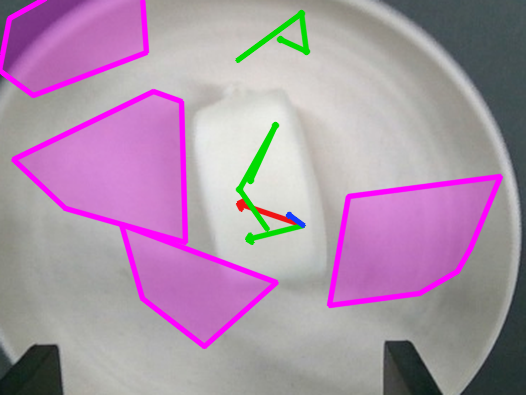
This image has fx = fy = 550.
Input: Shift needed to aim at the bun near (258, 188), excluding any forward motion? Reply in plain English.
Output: The end effector points straight at the bun near (258, 188) after shifting 1.0 centimetres right and 5.1 centimetres up.
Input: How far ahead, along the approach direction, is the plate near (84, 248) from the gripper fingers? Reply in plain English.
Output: The forward offset of the plate near (84, 248) from the gripper's fingertips along the tool axis is 6.2 centimetres.
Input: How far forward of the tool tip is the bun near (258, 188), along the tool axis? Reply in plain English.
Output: The gripper's remaining advance to be level with the bun near (258, 188) is 5.2 centimetres.
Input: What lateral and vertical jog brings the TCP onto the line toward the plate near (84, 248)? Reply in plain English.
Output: Along its own axes, the gripper should go toward the plate near (84, 248) by 6.1 centimetres left and 2.5 centimetres up.
